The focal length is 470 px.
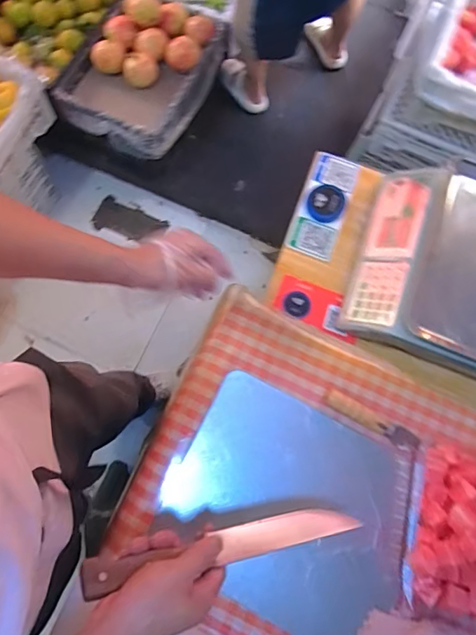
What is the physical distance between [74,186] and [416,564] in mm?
1468

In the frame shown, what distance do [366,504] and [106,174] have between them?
1378 millimetres

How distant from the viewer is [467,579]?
0.581 m

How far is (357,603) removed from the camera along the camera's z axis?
61.2cm

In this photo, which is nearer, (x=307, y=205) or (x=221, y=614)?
(x=221, y=614)

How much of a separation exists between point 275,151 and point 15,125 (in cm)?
90.2

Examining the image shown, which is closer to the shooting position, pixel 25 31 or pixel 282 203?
pixel 25 31

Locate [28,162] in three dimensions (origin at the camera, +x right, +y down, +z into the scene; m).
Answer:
(-0.605, -0.447, 1.269)

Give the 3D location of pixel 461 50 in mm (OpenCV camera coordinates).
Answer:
(602, -720, 1217)

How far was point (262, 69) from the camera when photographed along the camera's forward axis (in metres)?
1.555

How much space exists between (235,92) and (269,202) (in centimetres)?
42.7

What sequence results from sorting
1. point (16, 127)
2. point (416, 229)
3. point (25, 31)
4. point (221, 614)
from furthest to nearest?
point (25, 31) > point (16, 127) > point (416, 229) > point (221, 614)

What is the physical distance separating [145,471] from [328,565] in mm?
245

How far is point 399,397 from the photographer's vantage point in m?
0.672

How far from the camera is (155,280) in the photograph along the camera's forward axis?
1.764 feet

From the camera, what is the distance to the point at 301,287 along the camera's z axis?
0.878 m

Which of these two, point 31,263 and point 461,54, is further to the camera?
point 461,54

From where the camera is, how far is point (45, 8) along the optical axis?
1.266 meters

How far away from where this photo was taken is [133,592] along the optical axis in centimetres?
43.2

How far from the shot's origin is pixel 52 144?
1.520 m

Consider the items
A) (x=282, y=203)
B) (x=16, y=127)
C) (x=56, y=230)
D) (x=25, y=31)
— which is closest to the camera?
(x=56, y=230)

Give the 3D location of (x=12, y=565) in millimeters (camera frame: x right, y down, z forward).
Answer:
(-187, 202, 410)

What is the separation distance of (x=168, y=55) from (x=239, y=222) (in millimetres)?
603
